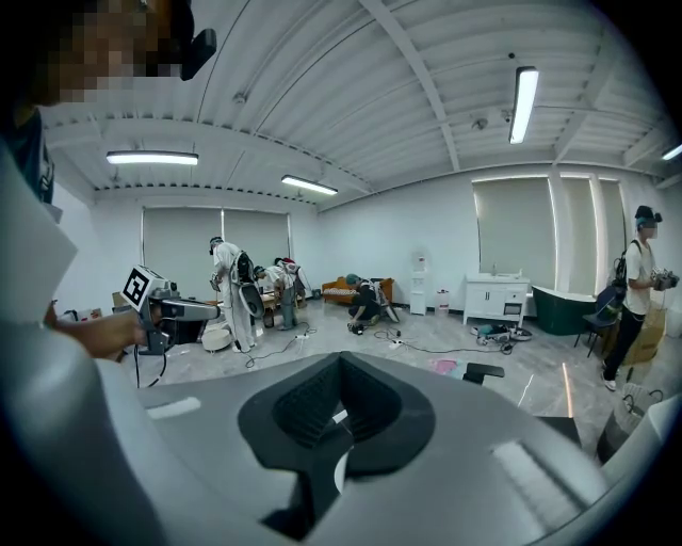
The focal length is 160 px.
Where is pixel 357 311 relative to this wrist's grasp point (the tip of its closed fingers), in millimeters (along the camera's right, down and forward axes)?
(300, 579, 2529)

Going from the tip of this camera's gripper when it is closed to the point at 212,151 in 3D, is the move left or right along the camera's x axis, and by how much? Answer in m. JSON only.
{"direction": "left", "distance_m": 1.792}

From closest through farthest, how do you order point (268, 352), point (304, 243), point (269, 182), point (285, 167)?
point (268, 352) < point (285, 167) < point (269, 182) < point (304, 243)

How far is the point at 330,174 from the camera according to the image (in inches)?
102.88

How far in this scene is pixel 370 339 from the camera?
225.3 centimetres

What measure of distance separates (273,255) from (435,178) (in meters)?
4.139

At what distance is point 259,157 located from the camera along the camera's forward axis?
2.029 metres

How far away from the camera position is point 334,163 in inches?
99.09

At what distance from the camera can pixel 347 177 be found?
291.4cm

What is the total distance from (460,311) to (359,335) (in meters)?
2.077

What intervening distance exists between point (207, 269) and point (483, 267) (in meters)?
5.529

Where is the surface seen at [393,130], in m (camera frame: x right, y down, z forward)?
(0.711, -1.898, 1.656)

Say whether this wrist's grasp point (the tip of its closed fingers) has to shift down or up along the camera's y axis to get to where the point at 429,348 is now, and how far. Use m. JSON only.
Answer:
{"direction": "down", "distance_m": 0.918}

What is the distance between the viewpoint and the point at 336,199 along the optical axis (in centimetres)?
416.2

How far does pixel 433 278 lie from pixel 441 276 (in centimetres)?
17.5

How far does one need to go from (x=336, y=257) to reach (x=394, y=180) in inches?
96.76

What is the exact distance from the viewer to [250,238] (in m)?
3.592

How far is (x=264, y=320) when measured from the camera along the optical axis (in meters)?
2.887

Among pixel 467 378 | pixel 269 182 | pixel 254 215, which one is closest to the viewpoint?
pixel 467 378

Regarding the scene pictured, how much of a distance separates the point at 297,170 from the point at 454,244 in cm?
324.0

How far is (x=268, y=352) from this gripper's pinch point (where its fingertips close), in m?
2.369

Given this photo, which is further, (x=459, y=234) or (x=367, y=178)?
(x=367, y=178)

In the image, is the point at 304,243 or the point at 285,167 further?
the point at 304,243

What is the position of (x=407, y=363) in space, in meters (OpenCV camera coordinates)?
(0.774, 1.019, 1.629)

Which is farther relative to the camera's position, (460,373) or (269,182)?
(269,182)

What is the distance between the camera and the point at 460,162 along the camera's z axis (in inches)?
83.51

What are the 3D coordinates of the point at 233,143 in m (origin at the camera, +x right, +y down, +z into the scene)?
(-1.287, -1.588, 1.423)
